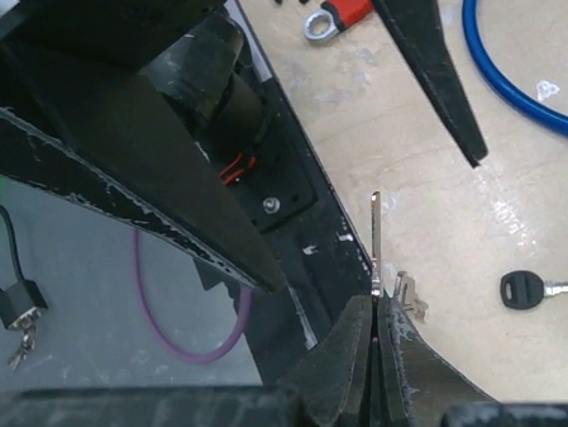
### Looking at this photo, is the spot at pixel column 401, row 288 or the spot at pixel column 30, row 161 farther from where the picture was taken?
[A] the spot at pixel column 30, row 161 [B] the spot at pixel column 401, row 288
[B]

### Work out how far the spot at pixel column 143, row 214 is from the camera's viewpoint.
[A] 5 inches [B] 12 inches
[A]

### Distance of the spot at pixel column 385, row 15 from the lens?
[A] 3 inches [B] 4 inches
[B]

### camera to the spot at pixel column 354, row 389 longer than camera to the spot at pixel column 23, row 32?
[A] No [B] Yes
[A]

